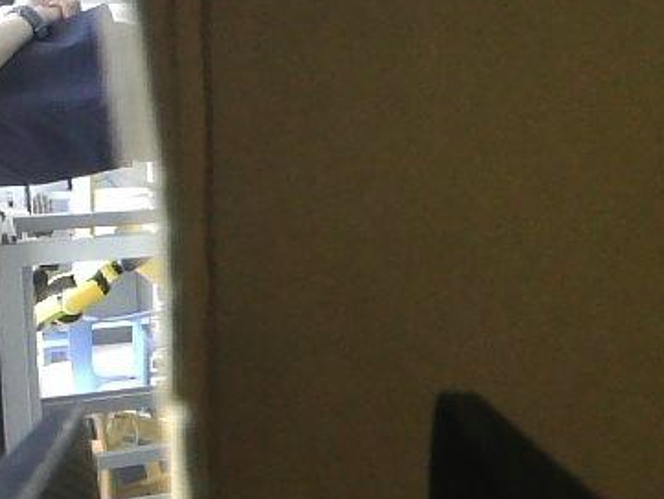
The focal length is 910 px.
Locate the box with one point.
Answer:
(497, 164)

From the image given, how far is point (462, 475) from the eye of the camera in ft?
0.34

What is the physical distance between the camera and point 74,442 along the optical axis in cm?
10.6

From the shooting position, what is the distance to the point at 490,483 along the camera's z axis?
0.316ft

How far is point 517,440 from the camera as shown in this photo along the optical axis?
105 millimetres

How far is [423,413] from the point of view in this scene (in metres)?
0.15
